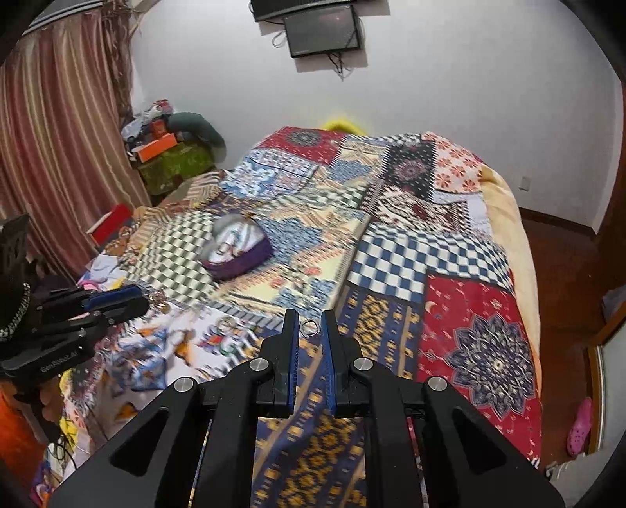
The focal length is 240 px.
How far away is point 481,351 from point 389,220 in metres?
0.25

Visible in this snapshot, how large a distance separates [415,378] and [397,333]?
5.3 centimetres

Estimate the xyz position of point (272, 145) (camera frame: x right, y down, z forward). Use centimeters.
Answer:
(-9.6, -33.9, 66.5)

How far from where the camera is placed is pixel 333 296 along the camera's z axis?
9.51 inches

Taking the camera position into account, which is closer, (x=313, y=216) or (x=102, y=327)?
(x=102, y=327)

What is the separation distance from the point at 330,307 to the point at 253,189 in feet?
1.42

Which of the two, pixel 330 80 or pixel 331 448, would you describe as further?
pixel 330 80

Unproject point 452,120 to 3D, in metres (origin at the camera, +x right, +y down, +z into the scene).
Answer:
(0.814, -0.767, 0.992)

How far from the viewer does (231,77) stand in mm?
1226

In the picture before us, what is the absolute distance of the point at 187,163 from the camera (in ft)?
4.88

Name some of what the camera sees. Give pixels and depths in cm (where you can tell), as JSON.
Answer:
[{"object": "wall screen", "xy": [323, 29]}, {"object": "small thin ring", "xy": [309, 326]}, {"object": "cluttered side table", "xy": [168, 156], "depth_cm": 133.6}, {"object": "pink shoe", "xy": [581, 425]}, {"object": "box", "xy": [239, 250], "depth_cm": 32.3}]

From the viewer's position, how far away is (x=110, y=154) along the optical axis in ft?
4.19

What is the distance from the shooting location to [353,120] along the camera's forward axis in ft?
4.06

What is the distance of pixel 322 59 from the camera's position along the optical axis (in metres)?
1.01

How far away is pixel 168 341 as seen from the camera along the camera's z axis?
210mm

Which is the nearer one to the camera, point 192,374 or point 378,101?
point 192,374

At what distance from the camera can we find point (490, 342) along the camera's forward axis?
0.18 metres

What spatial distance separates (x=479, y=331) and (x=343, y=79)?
4.549 ft
